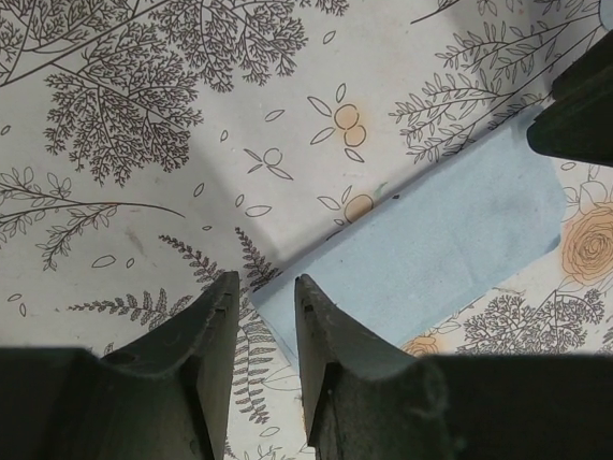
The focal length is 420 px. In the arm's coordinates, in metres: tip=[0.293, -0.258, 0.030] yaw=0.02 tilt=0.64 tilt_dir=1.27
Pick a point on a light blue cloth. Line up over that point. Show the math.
Light blue cloth: at (482, 214)
Going straight down, the gripper lands at: (255, 265)
Error right in the picture ≈ 0.100 m
Error up in the picture ≈ 0.017 m
Picture right, in the arm's axes = (cos(yaw), sin(yaw)) = (cos(0.02), sin(0.02)) = (1.000, 0.020)
Picture up, in the arm's axes = (-sin(yaw), cos(yaw)) = (-0.020, 1.000)
Move = error right × picture right + error up × picture up = 0.100 × (1.000, 0.020) + 0.017 × (-0.020, 1.000) = (0.100, 0.019) m
New position = tip + move = (0.293, -0.258) + (0.100, 0.019) = (0.393, -0.239) m
Distance to move = √(0.100² + 0.019²) = 0.102 m
Lined up to begin with (within 0.02 m)? 0.102 ≥ 0.02, so no
